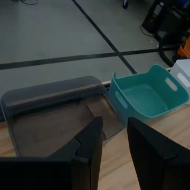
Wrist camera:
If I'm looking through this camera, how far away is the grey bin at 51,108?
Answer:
The depth is 0.380 m.
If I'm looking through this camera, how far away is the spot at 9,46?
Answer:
The depth is 1.704 m.
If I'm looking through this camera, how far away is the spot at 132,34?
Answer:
The depth is 2.769 m.
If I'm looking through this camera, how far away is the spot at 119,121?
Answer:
The depth is 0.419 m.
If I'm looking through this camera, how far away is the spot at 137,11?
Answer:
The depth is 3.550 m.
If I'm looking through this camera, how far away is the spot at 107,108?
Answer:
The depth is 0.426 m.
